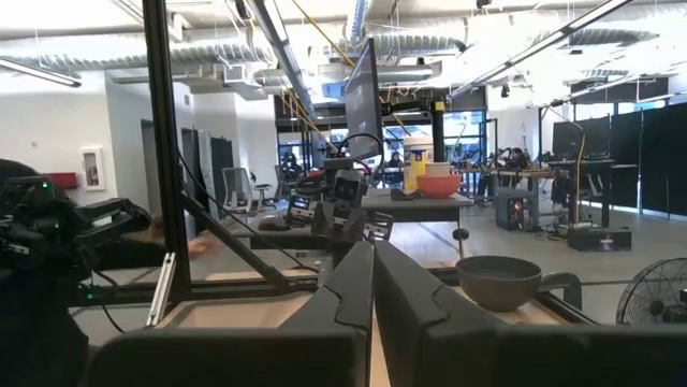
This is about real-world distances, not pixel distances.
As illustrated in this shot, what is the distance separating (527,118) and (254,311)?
18.404ft

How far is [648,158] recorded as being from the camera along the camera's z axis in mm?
4652

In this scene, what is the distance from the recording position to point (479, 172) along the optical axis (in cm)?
531.6

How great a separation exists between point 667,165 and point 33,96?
846.8 centimetres

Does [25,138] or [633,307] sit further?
[25,138]

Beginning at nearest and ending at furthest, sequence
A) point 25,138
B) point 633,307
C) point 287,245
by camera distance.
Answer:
point 287,245 < point 633,307 < point 25,138

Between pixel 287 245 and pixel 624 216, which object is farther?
pixel 624 216

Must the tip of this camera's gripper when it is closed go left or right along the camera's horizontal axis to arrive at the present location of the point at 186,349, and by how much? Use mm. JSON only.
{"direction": "left", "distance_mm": 26}

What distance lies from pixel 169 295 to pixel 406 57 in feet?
16.419

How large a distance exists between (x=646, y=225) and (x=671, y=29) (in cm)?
251.3

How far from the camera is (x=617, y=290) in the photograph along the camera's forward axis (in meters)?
2.741

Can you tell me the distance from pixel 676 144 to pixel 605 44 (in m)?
1.612

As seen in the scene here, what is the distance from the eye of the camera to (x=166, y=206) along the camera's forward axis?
2.370ft

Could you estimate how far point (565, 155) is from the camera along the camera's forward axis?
4579 millimetres

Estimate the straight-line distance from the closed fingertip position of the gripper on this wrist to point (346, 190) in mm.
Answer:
508

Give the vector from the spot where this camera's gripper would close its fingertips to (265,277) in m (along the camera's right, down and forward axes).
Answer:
(-0.173, 0.159, 0.641)

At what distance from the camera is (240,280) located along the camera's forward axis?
32.01 inches

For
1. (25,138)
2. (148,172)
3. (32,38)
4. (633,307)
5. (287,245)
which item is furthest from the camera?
(148,172)

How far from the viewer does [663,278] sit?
160.4 cm

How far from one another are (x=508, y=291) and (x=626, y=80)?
5.797 m

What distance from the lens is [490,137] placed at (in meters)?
5.390

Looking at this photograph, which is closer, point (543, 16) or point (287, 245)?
point (287, 245)

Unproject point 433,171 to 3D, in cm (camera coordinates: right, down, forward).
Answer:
(30.2, -8.0, 113.7)

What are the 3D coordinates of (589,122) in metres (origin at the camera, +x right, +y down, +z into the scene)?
(3.361, -0.995, 4.636)

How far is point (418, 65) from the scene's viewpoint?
5262 millimetres

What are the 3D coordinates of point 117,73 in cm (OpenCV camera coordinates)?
(-324.8, -177.6, 500.6)

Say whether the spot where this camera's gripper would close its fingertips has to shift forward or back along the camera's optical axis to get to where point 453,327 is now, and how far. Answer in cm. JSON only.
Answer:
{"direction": "back", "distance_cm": 5.3}
